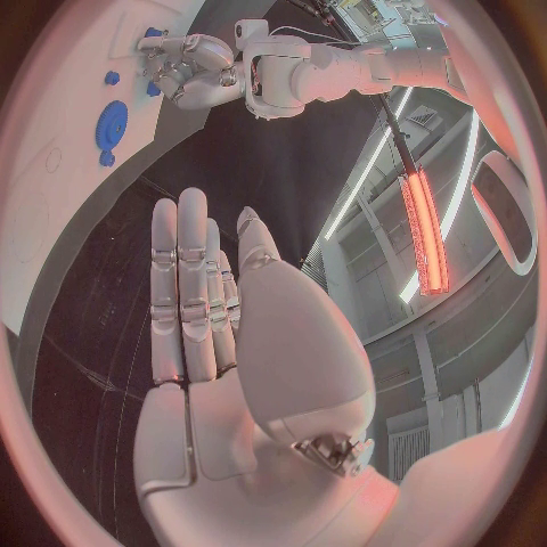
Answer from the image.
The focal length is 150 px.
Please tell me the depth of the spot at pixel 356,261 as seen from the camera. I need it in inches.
115.3
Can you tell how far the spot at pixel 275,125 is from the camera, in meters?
0.803
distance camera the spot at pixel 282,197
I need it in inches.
42.2
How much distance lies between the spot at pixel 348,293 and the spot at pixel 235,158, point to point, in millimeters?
2491
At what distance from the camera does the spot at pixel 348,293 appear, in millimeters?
2523
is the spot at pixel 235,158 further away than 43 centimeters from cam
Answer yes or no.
yes
